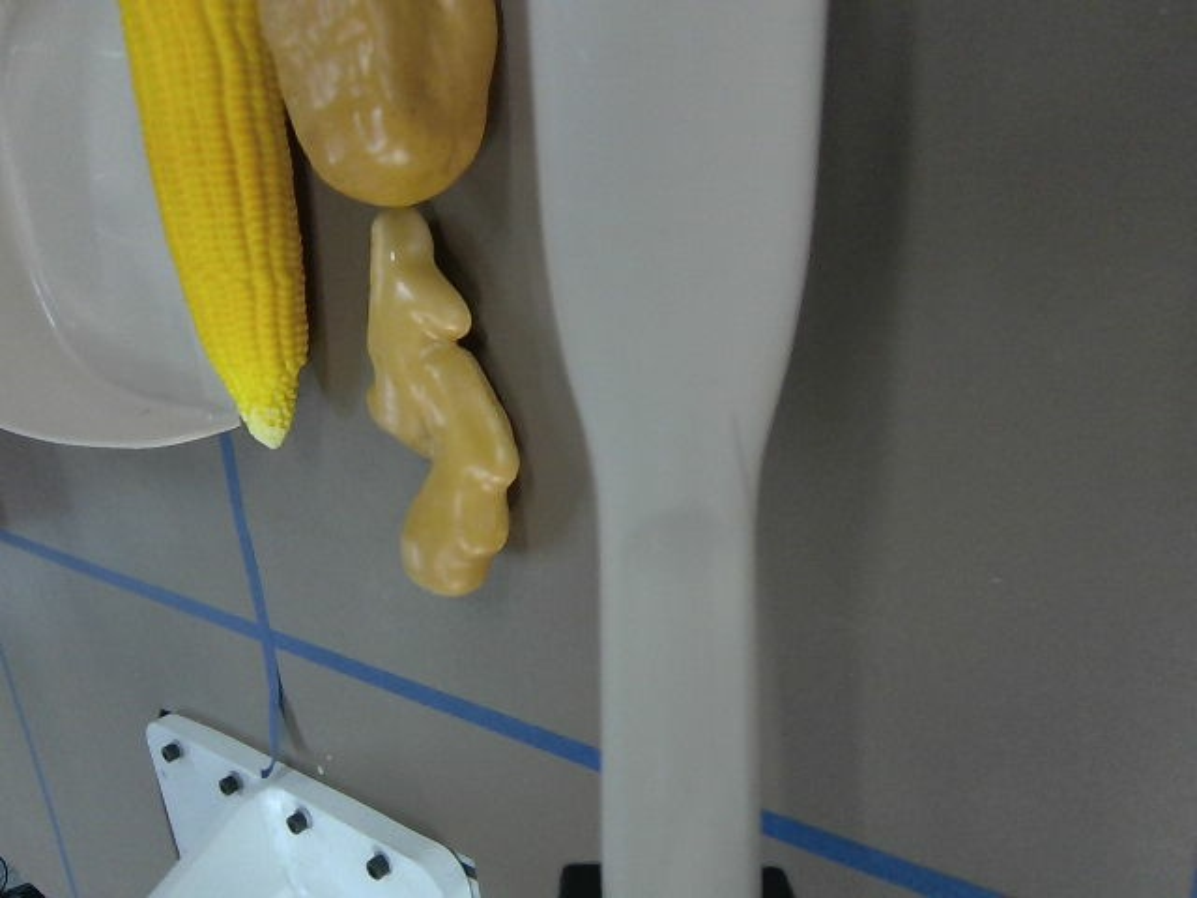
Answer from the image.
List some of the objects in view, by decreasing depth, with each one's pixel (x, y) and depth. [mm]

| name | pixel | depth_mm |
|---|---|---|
| white bowl | [100, 347] | 437 |
| yellow corn cob | [212, 109] | 290 |
| brown potato | [386, 101] | 230 |

